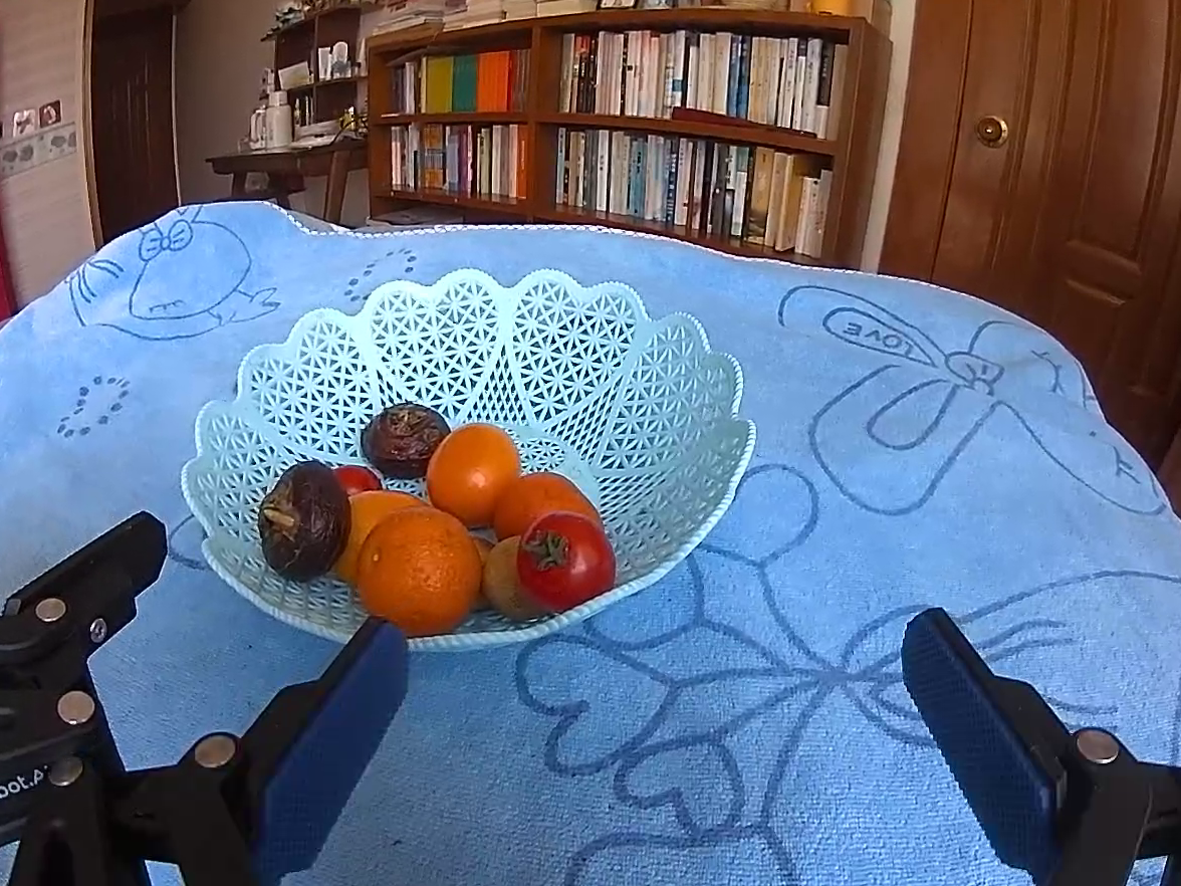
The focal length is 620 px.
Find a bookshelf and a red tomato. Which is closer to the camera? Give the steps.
Bookshelf: at (848, 153), depth ≈ 109.3 cm
Red tomato: at (562, 561), depth ≈ 15.4 cm
Depths: 15.4 < 109.3
Closer to the camera: red tomato
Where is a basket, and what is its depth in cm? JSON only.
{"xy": [613, 398], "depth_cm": 28.7}
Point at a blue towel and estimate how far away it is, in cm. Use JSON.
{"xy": [658, 833], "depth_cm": 14.3}
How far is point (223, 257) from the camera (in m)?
0.40
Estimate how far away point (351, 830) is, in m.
0.13
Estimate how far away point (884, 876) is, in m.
0.13
